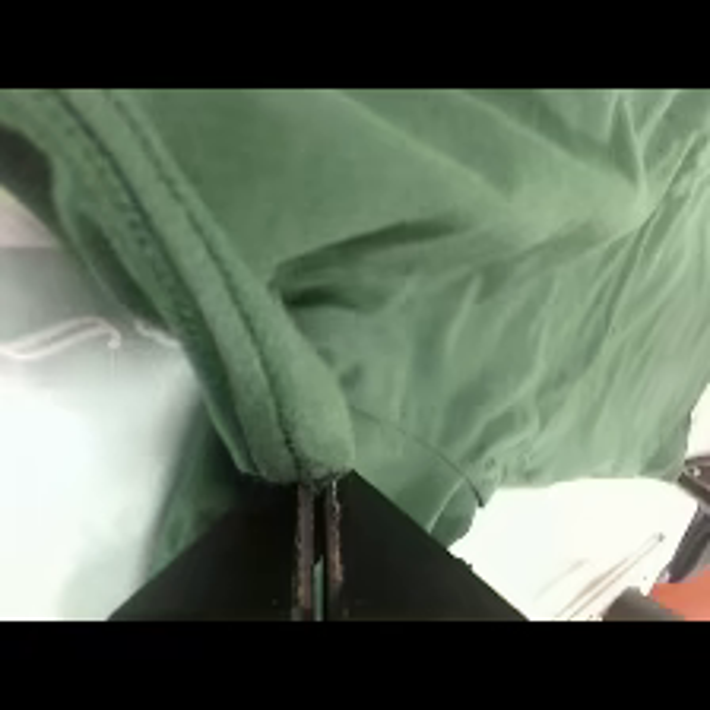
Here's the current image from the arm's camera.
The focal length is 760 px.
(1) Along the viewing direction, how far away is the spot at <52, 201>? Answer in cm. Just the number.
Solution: 14
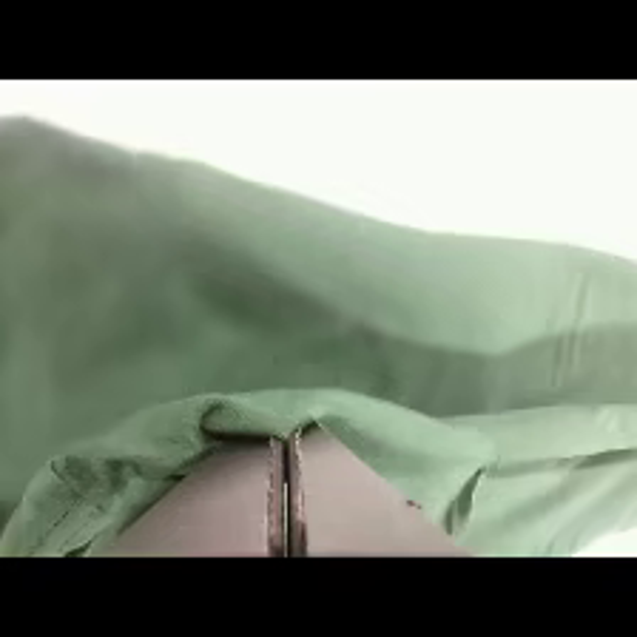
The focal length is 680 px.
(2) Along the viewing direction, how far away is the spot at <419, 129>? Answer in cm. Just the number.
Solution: 29
